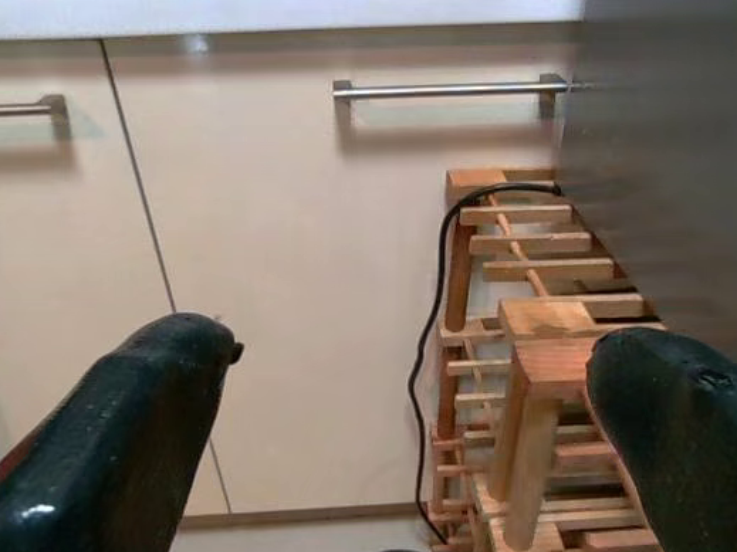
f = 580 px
In this picture, how far from the camera is point (188,433)?
Answer:
8 cm
Which one is less deep in the scene, point (398,490) or point (514,129)?
Answer:
point (514,129)
Based on this photo, what's the distance between point (188,433) and point (514,129)?
Answer:
47 cm
I want to know how far point (220,287) is from point (538,497).
Answer:
38 cm
Depth reading at point (185,460)?
Answer:
8 cm
Is point (220,287) or is point (538,497) the farther one from the camera?
Answer:
point (220,287)
Estimate, in the real 3D scene, the distance from point (185,460) to point (398,490).
Answer:
85 cm
